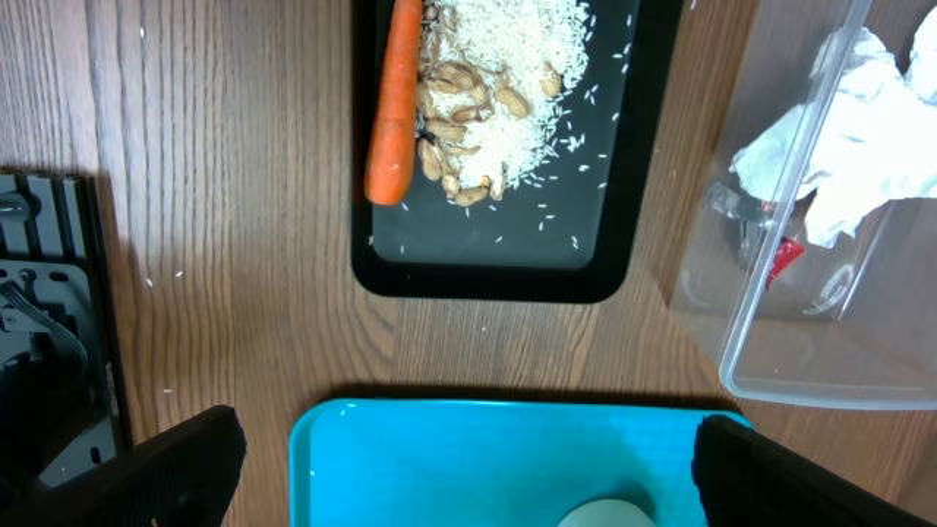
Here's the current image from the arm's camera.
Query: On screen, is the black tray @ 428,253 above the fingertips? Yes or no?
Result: yes
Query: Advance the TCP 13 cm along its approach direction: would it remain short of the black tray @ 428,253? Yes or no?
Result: yes
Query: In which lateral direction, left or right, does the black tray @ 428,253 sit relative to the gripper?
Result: left
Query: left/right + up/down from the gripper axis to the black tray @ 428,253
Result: 3.2 cm left, 7.5 cm down
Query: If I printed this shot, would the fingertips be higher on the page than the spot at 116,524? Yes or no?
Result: yes
